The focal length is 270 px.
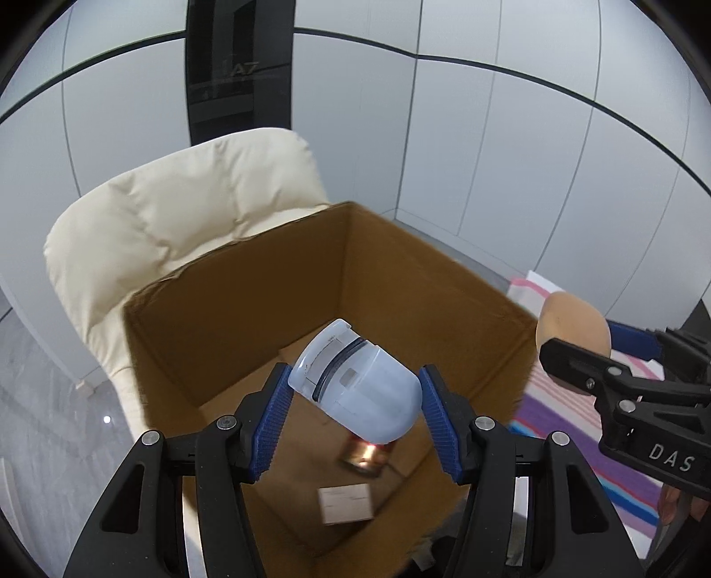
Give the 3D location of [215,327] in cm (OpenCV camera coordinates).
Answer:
(-15.7, 3.1, 28.2)

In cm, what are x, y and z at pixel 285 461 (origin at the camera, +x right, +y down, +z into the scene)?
(-8.8, 20.6, 29.7)

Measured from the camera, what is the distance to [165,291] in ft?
0.687

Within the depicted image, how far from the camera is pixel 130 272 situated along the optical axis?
28.8 cm

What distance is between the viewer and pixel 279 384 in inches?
3.93

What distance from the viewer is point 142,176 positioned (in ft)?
0.959

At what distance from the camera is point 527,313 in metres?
0.224

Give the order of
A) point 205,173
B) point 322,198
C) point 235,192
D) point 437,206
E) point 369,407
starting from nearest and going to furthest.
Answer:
point 369,407
point 205,173
point 235,192
point 322,198
point 437,206

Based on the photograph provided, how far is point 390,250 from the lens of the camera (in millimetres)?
326

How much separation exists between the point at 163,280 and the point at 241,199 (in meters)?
0.274

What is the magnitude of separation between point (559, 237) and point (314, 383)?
134.6cm

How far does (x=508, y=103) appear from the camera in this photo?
830 mm

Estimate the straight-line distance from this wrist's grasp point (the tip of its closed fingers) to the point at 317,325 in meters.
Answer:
0.321

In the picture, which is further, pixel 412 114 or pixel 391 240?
pixel 412 114

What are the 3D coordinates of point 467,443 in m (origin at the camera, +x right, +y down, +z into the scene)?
(0.034, 0.043, 0.068)

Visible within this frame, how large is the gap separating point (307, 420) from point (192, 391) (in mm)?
162

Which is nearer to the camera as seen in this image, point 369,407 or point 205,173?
point 369,407

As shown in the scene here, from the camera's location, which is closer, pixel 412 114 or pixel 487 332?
pixel 487 332

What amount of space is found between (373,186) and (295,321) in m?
1.168

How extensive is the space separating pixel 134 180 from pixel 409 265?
42.4 centimetres

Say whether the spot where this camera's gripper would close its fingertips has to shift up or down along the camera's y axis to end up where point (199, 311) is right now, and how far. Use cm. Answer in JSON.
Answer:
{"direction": "up", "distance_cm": 2.2}

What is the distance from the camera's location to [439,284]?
29.6 cm

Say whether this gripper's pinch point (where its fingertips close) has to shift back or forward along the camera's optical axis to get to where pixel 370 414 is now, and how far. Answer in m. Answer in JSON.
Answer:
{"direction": "back", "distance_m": 0.021}

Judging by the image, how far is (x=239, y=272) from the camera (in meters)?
0.269

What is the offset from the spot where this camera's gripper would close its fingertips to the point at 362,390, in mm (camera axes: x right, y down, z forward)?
(4, 2, -22)

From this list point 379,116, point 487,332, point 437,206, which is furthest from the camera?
point 437,206

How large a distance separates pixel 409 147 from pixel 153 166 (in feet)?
4.482
